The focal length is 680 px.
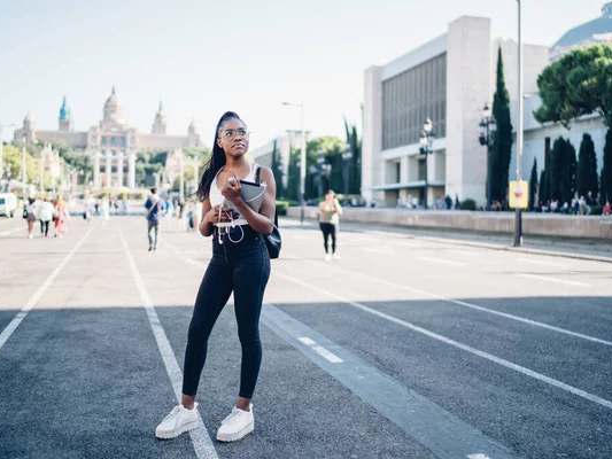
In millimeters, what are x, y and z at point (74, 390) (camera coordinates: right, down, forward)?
(-1766, 1229, 5167)

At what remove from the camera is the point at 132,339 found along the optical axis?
7.17 m

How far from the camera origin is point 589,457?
3.88 metres

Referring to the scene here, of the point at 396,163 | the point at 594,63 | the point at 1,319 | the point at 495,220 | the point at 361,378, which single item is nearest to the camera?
the point at 361,378

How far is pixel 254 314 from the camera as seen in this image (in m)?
4.09

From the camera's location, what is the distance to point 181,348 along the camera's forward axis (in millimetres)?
6747

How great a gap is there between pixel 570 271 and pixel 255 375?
13.4 metres

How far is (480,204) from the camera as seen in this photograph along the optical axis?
198 feet

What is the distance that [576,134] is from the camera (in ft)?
168

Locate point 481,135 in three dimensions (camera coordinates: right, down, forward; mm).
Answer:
(10912, -5813, 42385)

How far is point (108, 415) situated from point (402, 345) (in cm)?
336

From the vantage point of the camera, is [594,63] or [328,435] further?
[594,63]

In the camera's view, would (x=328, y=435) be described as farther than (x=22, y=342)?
No

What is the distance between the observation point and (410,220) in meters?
41.2

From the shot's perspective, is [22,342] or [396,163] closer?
[22,342]

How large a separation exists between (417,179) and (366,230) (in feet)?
118

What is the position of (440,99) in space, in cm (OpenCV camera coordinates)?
(1338, -1298, 6794)

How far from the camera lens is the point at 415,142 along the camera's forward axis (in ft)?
239

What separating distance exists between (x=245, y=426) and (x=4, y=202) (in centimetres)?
5602

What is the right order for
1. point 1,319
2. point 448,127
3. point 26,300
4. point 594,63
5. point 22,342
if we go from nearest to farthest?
point 22,342, point 1,319, point 26,300, point 594,63, point 448,127

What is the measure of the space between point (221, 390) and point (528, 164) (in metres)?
57.2

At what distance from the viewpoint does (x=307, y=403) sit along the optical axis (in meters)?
4.89

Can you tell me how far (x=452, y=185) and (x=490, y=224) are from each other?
101ft
